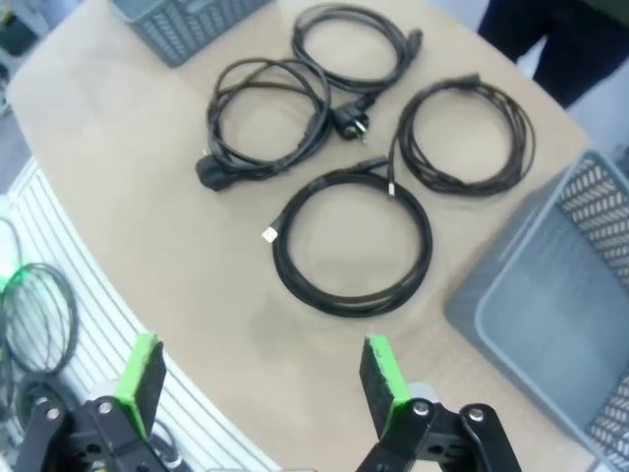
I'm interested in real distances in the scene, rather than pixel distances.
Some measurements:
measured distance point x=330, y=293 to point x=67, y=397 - 22 inches
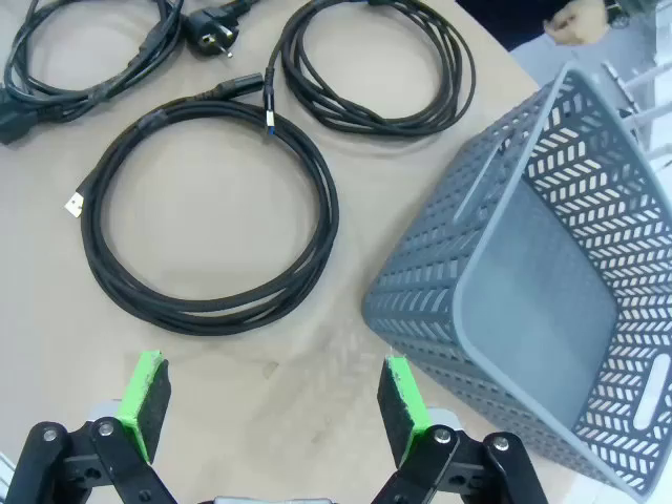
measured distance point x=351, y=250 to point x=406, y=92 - 6 inches
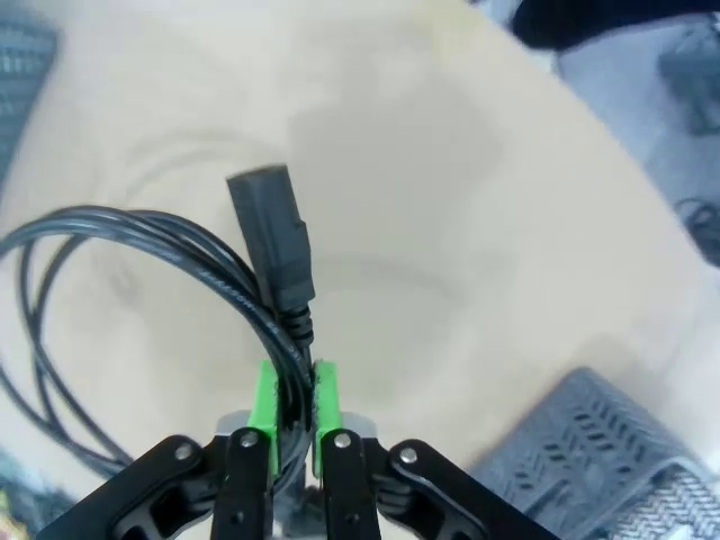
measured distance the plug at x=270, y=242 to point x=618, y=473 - 9 inches
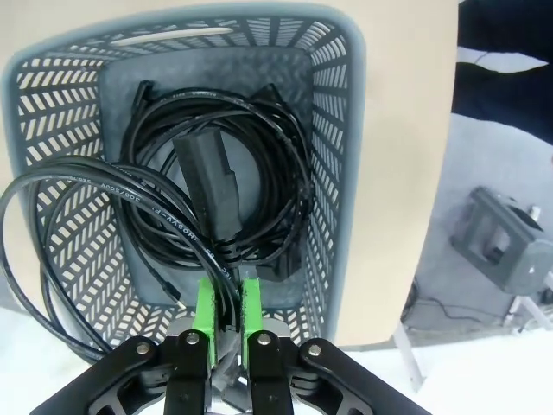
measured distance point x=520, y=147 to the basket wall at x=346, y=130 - 57 inches
